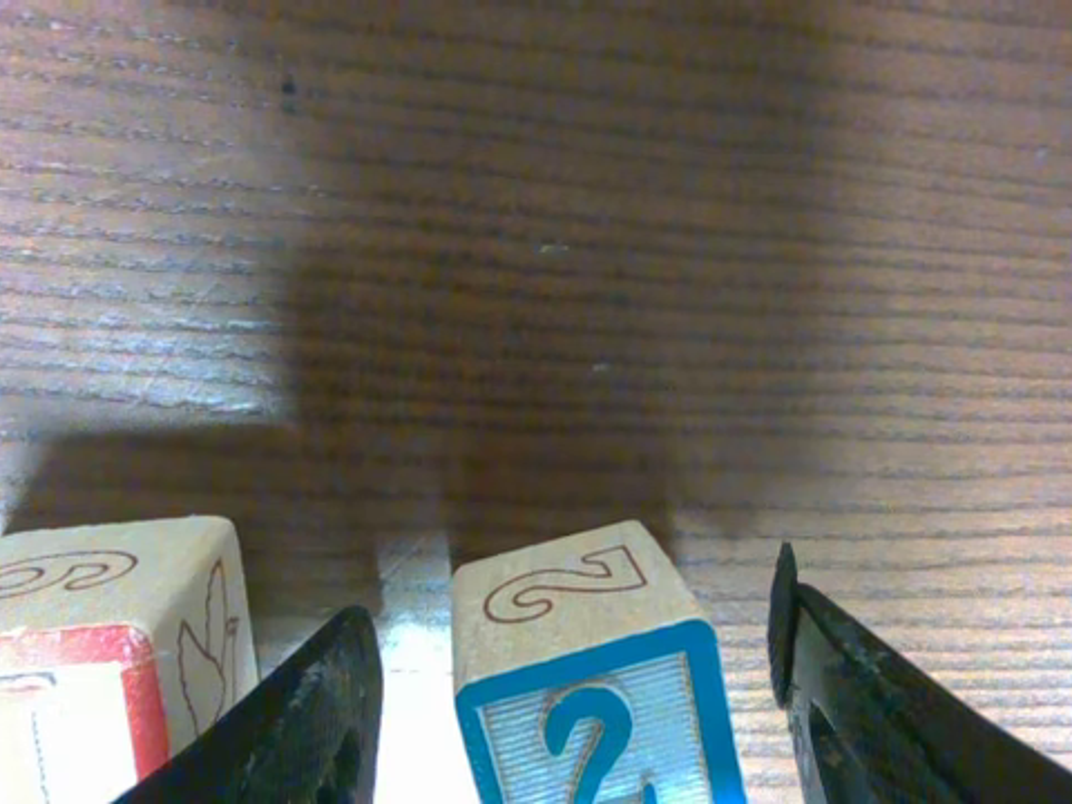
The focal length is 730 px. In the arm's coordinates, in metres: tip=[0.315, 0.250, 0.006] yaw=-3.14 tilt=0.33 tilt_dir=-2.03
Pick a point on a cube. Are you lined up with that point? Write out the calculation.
Cube: at (592, 702)
Spot straight below the gripper: (561, 664)
Offset right in the image ≈ 0.001 m
Offset up in the image ≈ 0.004 m
Image right, in the arm's axes = (cos(yaw), sin(yaw)) = (cos(-3.14), sin(-3.14)) = (-1.000, -0.002)
Image up, in the arm's axes = (-sin(yaw), cos(yaw)) = (0.002, -1.000)
Move = offset right · image right + offset up · image up = 0.001 · (-1.000, -0.002) + 0.004 · (0.002, -1.000) = (-0.001, -0.004) m
New position = tip + move = (0.315, 0.250) + (-0.001, -0.004) = (0.314, 0.246) m
Distance to move = √((-0.001)² + (-0.004)²) = 0.004 m
Lined up (within 0.02 m)? 0.004 < 0.02, so yes
